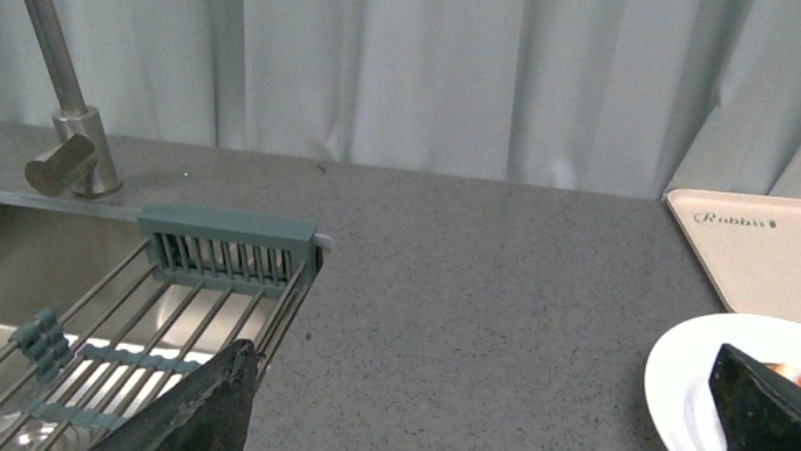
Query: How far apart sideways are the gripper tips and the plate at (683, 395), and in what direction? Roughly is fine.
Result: Right: 0.18 m.
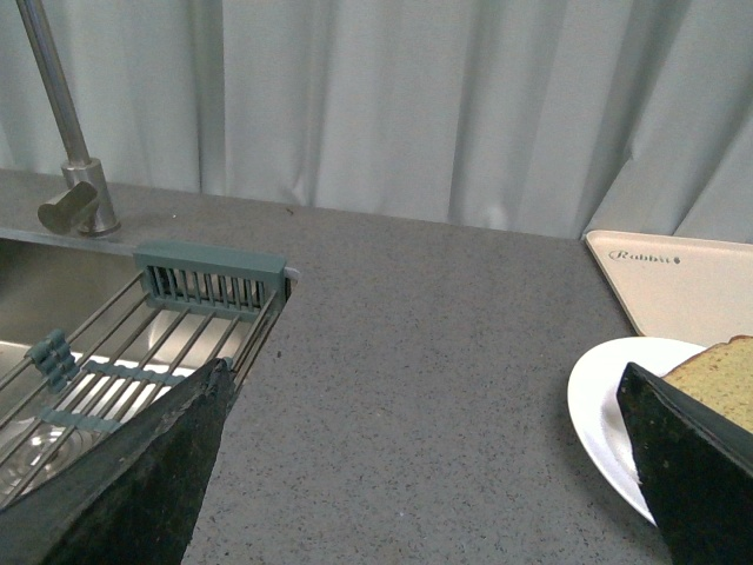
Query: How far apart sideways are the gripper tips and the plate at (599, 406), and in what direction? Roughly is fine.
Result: Right: 0.18 m.
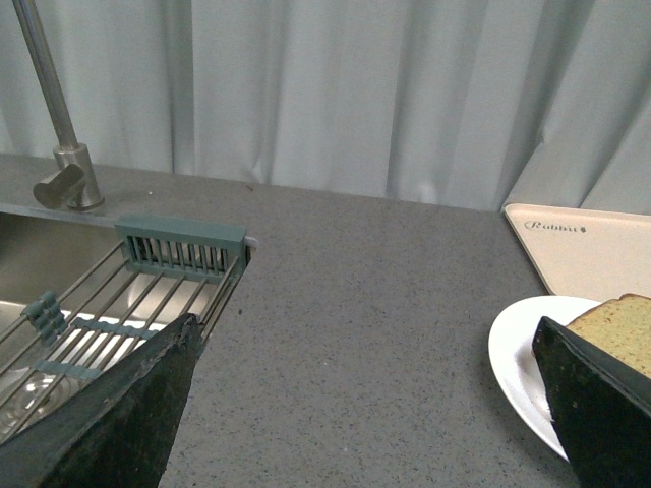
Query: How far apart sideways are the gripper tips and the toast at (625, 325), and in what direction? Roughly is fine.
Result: Right: 0.27 m.
